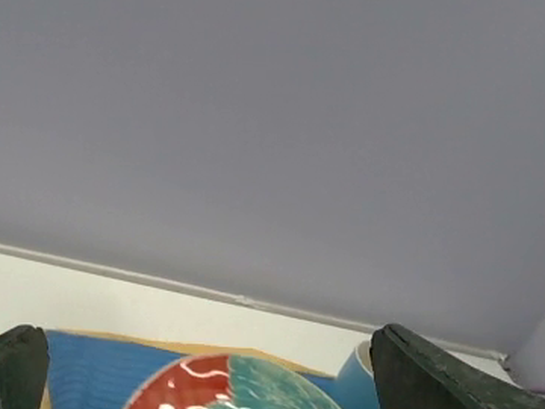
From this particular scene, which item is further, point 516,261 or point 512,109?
point 516,261

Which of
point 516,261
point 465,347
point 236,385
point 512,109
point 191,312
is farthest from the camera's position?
point 465,347

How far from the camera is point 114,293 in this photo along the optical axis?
74.4cm

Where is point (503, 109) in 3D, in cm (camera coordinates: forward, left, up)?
(83.4, -30.9, 12.5)

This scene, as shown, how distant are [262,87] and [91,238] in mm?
299

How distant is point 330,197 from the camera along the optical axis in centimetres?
83.9

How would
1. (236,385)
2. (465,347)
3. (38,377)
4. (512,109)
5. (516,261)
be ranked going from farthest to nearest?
(465,347) → (516,261) → (512,109) → (236,385) → (38,377)

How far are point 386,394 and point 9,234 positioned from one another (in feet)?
2.348

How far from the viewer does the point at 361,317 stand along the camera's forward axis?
966 millimetres

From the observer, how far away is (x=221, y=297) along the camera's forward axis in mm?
864

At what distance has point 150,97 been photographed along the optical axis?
711mm

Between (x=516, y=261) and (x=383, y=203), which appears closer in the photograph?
(x=383, y=203)

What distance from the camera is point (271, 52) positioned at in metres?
0.720

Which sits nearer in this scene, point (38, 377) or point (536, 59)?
point (38, 377)

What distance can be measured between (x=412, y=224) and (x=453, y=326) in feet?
0.803

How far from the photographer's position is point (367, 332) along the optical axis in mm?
954

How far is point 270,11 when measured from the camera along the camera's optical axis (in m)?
0.697

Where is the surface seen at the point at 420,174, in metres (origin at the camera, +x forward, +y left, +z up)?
(0.855, -0.206, 0.039)

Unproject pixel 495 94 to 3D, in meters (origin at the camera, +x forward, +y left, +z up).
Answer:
(0.820, -0.293, 0.142)

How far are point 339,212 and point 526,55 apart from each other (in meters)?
0.309

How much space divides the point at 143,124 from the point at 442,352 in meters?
0.647

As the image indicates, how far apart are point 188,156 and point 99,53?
164 millimetres

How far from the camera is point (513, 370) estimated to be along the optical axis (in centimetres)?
109.0
